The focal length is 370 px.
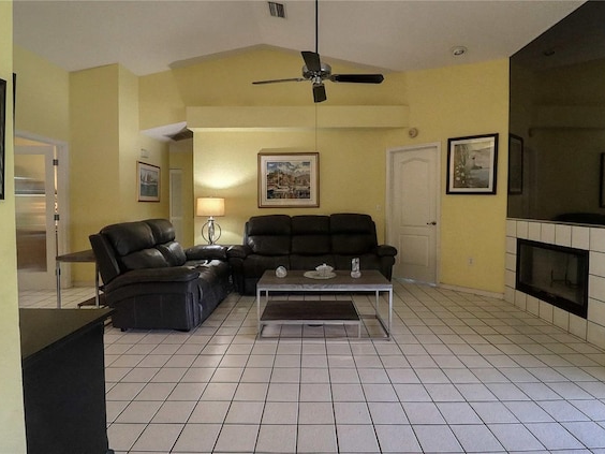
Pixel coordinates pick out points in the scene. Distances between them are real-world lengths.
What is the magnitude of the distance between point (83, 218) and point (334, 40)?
422cm

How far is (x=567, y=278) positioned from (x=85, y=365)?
12.9 feet

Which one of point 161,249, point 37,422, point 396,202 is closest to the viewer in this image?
point 37,422

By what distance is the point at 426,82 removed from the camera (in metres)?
5.15

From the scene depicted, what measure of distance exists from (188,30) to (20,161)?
290 centimetres

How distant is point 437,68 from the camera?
5.03 metres

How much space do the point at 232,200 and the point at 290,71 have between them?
7.10ft

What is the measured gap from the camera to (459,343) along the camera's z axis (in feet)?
10.2

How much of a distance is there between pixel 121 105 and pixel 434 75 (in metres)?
4.41

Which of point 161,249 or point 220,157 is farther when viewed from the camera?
point 220,157

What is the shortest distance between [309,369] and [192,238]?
19.6ft

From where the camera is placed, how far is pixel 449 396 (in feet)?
7.42

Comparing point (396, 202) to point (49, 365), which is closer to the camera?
point (49, 365)

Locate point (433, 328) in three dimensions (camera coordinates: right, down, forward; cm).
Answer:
(126, 97, 349)

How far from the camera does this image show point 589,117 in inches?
126

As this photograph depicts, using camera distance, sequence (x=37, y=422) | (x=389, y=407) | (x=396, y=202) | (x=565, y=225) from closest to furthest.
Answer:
(x=37, y=422)
(x=389, y=407)
(x=565, y=225)
(x=396, y=202)

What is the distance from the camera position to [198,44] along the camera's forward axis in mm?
5017

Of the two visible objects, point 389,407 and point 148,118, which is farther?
point 148,118

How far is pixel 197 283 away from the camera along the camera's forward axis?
3478mm

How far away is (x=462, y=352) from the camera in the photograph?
293 centimetres

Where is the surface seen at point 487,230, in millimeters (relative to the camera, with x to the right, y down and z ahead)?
(2373, 42, 4674)

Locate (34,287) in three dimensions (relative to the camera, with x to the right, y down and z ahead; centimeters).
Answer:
(-372, 84, 513)

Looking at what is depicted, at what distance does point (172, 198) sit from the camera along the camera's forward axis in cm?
811
